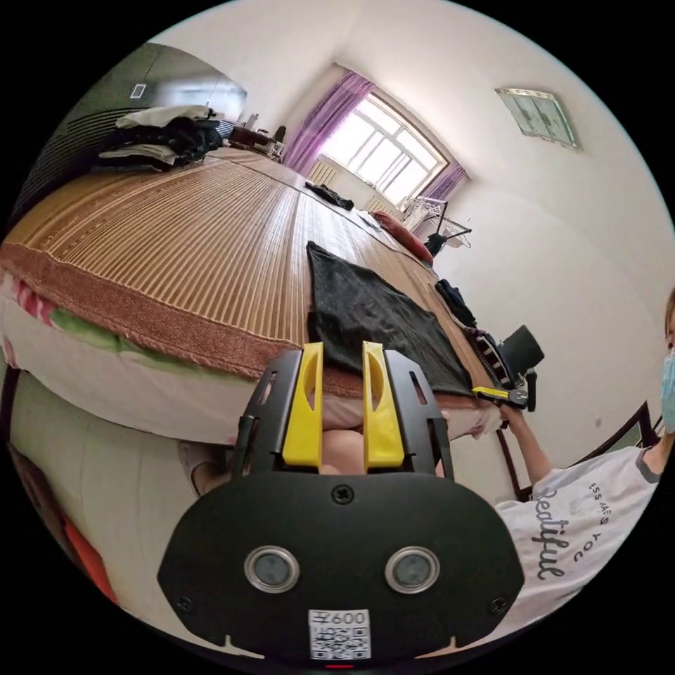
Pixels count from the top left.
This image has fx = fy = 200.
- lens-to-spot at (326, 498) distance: 4.6 cm
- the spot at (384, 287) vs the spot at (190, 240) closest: The spot at (190, 240)
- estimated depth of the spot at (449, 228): 347.3 cm
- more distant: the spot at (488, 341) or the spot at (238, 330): The spot at (488, 341)
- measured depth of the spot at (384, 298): 84.0 cm
